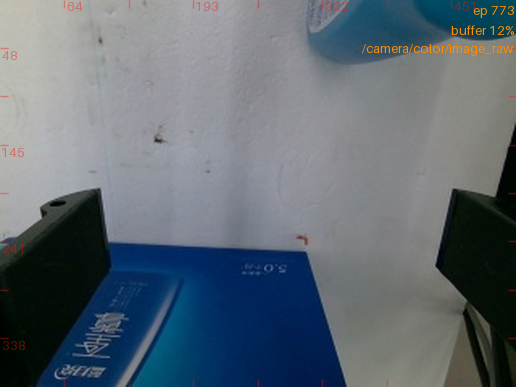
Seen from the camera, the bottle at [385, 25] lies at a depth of 0.114 metres.
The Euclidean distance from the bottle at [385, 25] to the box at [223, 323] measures 0.163 metres.
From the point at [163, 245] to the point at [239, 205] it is 0.070 metres.
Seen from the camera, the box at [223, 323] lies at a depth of 0.196 metres.
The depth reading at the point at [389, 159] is 0.263 metres.
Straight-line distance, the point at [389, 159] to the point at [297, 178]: 0.069 metres.
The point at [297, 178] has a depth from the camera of 0.265 metres.
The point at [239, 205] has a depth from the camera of 0.270 metres.
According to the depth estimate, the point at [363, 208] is 0.275 metres from the camera.
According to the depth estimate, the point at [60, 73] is 0.236 metres from the camera.
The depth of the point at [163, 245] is 0.278 metres.
